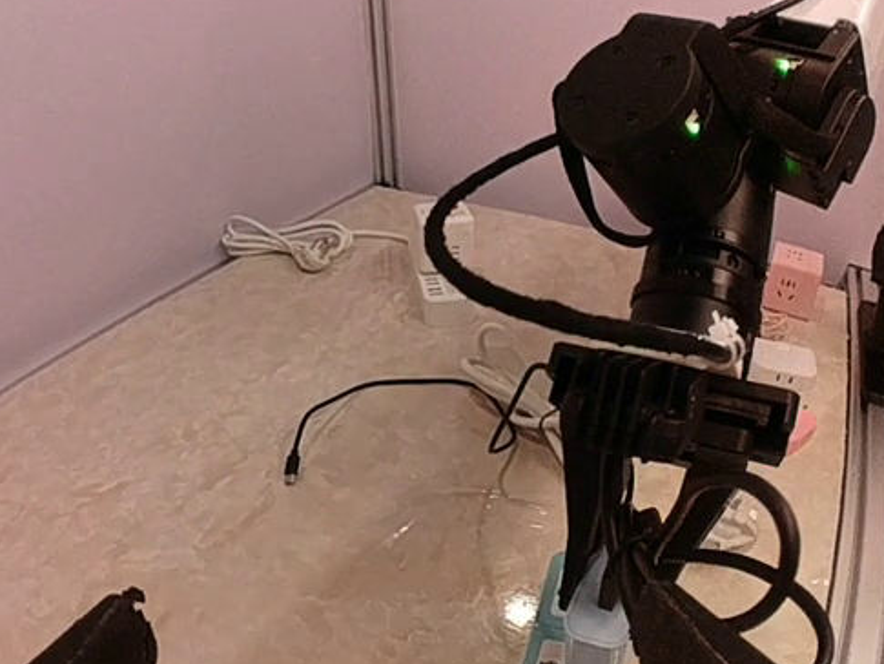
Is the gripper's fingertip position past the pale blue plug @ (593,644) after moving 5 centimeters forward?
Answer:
No
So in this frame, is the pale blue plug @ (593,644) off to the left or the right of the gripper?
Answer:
Right
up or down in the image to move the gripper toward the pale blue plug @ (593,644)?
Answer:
Down
